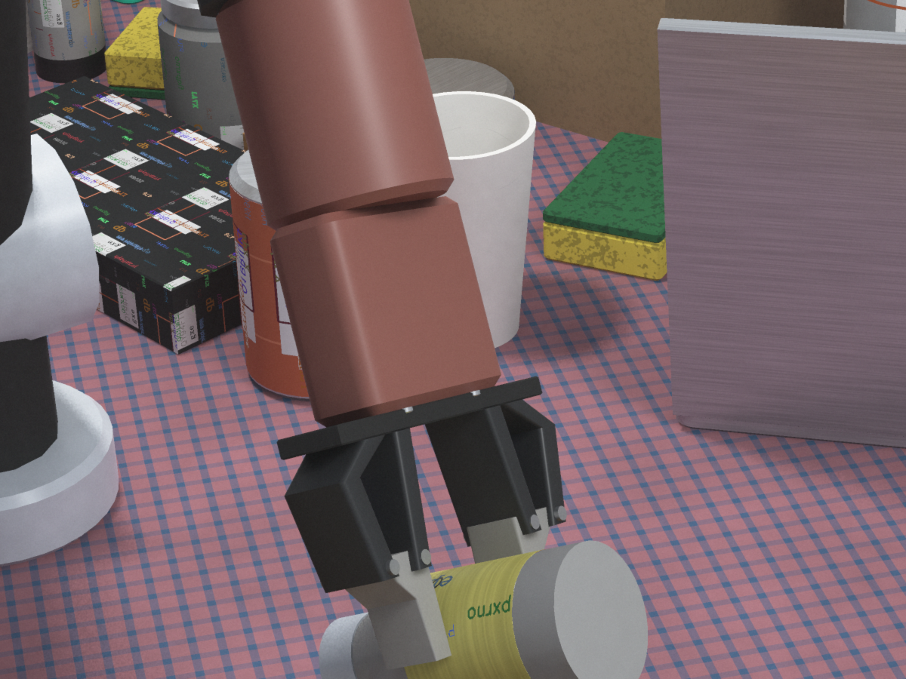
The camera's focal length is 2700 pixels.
(1) Looking at this photo, what's the depth of the sponge seen at (613, 212) (meters)? Answer in JSON.
Solution: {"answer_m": 1.37}
(2) So how far away from us is the point at (121, 105) in this picture (meters)? Answer in JSON.
Solution: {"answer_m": 1.49}
(3) Tell me the distance between the camera and the point at (856, 124). [meters] Answer in JSON.
Solution: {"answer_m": 1.11}
(4) which one is more distant the point at (545, 241) or the point at (3, 390)
Answer in JSON.
Solution: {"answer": "point at (545, 241)"}
(5) The point at (52, 347) is how far from the camera (meters)? Answer in JSON.
Solution: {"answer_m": 1.33}
